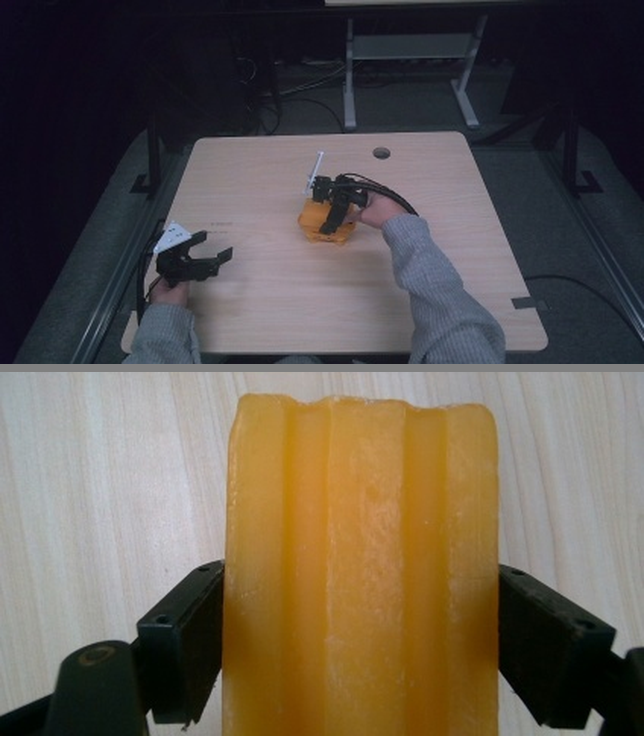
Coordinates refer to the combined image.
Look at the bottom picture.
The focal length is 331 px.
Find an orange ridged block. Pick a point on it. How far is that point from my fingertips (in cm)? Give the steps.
Where the fingertips would meet: pixel (347, 572), depth ≈ 11.2 cm
Orange ridged block: pixel (362, 509), depth ≈ 7.7 cm
Ahead = object depth - fingertip depth = 7.7 - 11.2 = -3.5 cm
Right of the fingertips ≈ 0.1 cm
Down from the fingertips ≈ -1.7 cm
Straight-line distance = √(ahead² + right² + down²) = √((-3.5)² + 0.1² + (-1.7)²) = 3.9 cm
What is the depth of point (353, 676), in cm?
7.4
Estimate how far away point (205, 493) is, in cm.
16.6
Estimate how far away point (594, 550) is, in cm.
17.4
